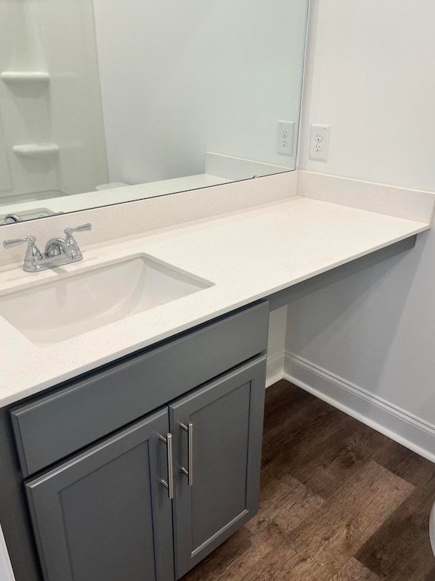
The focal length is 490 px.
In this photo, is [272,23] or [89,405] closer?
[89,405]

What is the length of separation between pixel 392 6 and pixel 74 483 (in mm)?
1609

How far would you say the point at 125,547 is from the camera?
42.8 inches

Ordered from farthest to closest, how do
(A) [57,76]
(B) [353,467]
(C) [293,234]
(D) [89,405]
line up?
(B) [353,467], (C) [293,234], (A) [57,76], (D) [89,405]

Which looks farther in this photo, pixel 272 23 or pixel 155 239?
pixel 272 23

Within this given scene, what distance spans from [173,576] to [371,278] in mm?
1221

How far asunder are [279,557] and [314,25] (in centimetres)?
177

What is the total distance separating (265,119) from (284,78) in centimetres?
16

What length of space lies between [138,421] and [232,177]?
106cm

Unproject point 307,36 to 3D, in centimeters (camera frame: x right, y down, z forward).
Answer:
(33, -92, 177)

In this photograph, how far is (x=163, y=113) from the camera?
5.20 ft

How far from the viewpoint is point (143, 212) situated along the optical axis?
1.52 metres

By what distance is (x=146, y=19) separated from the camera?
1.47 m

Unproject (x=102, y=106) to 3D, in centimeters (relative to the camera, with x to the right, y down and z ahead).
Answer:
(-33, -53, 140)

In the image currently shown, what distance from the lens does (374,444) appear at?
6.33ft

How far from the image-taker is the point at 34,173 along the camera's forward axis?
4.26 ft

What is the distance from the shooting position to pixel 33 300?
3.94 ft

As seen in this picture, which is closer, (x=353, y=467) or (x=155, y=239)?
(x=155, y=239)

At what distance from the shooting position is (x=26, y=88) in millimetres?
1230

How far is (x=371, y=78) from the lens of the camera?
5.35ft

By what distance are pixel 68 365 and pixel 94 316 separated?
0.48 metres

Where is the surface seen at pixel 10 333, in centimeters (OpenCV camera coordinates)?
(-40, 8, 95)

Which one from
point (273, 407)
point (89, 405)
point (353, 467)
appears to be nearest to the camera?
point (89, 405)
